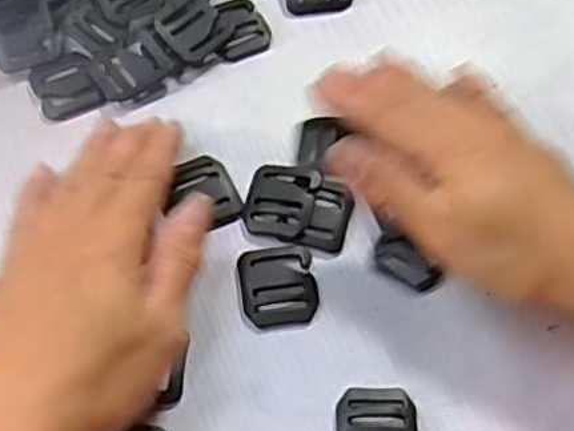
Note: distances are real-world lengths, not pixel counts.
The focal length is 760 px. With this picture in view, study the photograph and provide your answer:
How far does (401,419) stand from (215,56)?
19.7cm

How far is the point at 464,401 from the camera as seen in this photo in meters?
0.29

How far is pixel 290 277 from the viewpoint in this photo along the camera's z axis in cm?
31.5

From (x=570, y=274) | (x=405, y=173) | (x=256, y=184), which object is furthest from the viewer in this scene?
(x=256, y=184)

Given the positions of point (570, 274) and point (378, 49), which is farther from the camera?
point (378, 49)

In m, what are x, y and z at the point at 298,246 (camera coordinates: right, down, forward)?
(0.005, 0.013, 0.324)

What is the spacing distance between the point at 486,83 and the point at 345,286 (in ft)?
0.41

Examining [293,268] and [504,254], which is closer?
[504,254]

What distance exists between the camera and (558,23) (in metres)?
0.39

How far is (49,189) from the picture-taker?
1.047 feet

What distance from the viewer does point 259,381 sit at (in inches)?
11.61

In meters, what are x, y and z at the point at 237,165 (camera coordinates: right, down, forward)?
(-0.022, -0.022, 0.346)

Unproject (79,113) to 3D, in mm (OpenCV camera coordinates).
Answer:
(-97, -47, 362)

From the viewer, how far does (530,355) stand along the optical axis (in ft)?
0.98

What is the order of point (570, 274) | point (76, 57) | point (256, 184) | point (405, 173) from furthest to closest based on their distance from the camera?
point (76, 57) → point (256, 184) → point (405, 173) → point (570, 274)

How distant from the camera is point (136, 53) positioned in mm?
373

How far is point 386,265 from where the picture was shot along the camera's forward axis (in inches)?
12.60

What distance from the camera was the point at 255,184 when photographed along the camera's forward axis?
1.107 feet

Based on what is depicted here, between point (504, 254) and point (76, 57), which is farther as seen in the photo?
point (76, 57)

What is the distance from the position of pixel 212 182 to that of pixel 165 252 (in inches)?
2.41

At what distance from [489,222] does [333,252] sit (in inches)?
2.90

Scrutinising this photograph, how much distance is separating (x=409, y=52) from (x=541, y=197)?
130mm

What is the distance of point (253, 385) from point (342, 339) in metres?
0.04
